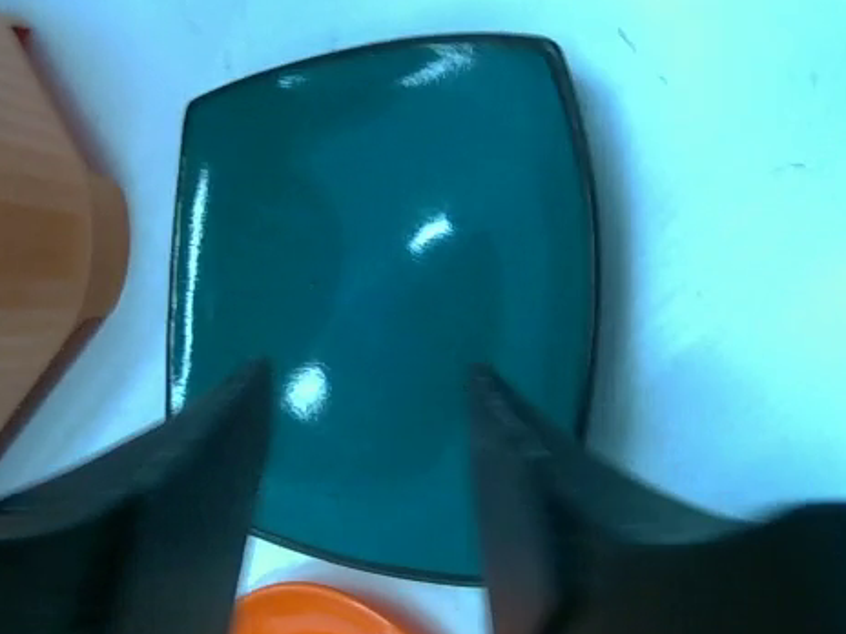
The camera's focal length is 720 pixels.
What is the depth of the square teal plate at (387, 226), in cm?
25.0
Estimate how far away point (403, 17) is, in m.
0.27
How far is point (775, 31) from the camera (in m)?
0.20
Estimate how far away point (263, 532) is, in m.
0.28
